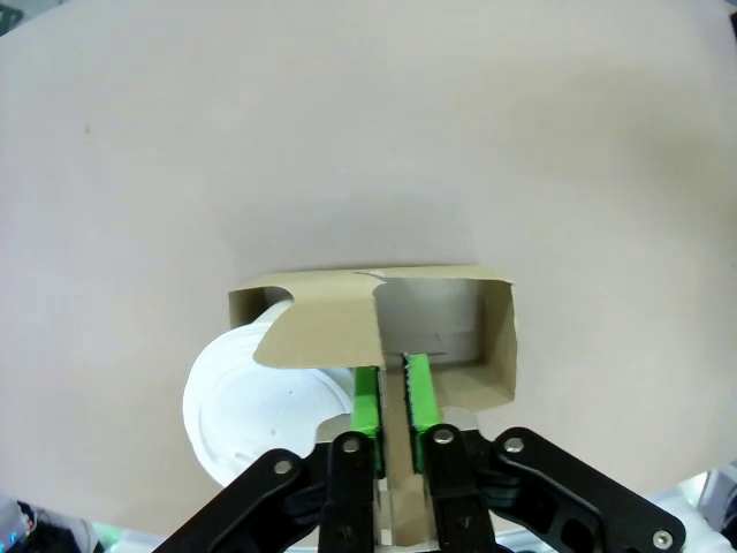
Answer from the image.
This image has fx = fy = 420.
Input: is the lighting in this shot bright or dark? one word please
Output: bright
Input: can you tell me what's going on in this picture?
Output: a black gripper with green finger pads is holding a brown cardboard holder over a pale tabletop, with a round white lidded object sitting at its left side.
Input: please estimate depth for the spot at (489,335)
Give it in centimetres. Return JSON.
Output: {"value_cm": 33.8}
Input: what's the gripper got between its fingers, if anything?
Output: it's gripping a strip of brown cardboard that's part of an open cardboard holder or box.
